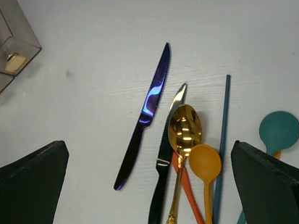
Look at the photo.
Checking: how far is the blue knife at [144, 116] from my camera right now?
Answer:
39.1 cm
Who's closer to the camera, the gold spoon at [184, 131] or pixel [1, 3]?
Answer:
the gold spoon at [184, 131]
Distance between the blue knife at [144, 116] and the orange spoon at [205, 162] please
Answer:
10.4 cm
does the orange spoon at [205, 162] sit closer to the lens than pixel [63, 88] does
Reply YES or NO.
Answer:
YES
